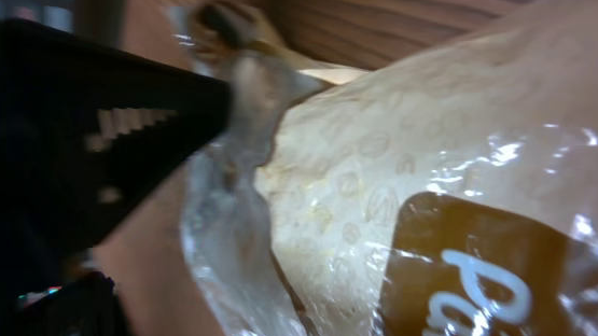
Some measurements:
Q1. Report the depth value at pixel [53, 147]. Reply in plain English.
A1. It's roughly 0.095 m from the lens.

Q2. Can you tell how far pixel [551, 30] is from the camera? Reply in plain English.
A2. Looks like 0.088 m.

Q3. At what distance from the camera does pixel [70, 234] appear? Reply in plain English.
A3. Roughly 0.108 m.

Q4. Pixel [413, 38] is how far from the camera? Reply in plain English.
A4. Pixel [413, 38] sits about 0.112 m away.

